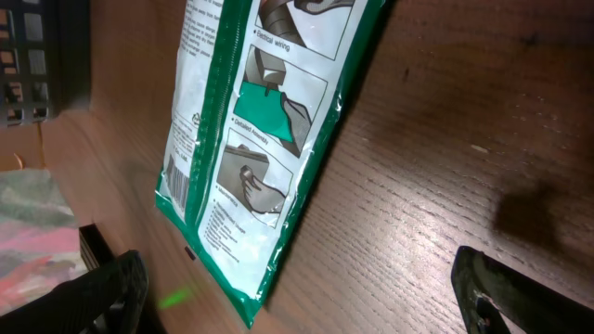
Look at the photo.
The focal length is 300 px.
Lining up the fingers on the packet at pixel (264,121) means moving them 1.6cm to the left and 2.7cm up.
Measured along the approach axis, the fingertips are short of the packet at pixel (264,121) by 8.0cm.
